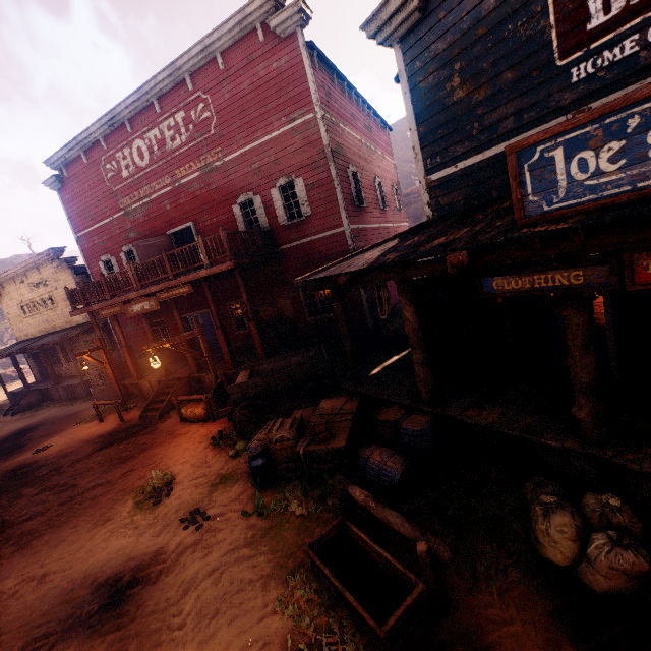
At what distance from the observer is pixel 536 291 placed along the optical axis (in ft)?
12.4

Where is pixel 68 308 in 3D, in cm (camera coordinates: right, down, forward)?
(-1630, -107, 2066)

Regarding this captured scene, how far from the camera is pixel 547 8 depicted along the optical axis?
14.5ft

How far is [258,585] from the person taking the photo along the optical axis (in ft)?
14.8

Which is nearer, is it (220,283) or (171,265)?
(171,265)

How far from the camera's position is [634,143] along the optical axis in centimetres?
280

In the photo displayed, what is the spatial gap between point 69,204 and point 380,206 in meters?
17.0

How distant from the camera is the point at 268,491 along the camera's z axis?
645 centimetres

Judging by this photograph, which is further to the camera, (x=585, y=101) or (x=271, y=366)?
(x=271, y=366)

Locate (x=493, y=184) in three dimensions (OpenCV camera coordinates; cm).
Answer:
(292, -244, 564)

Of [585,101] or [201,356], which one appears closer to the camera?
[585,101]

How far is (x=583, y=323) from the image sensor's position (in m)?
3.65

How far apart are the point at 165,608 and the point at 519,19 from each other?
32.0ft

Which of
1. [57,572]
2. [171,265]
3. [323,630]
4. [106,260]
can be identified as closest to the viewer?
[323,630]

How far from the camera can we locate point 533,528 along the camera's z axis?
393 centimetres

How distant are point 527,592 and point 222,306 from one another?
1449 centimetres

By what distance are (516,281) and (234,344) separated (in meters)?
13.9

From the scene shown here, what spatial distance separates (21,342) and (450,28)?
30.3 meters

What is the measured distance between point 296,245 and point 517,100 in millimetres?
9079

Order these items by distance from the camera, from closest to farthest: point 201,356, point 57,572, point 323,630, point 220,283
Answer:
point 323,630
point 57,572
point 201,356
point 220,283

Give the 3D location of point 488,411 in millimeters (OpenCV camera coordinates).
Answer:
(2663, 1402, 5309)

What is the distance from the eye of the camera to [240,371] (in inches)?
389

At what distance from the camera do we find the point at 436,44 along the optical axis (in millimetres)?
5656
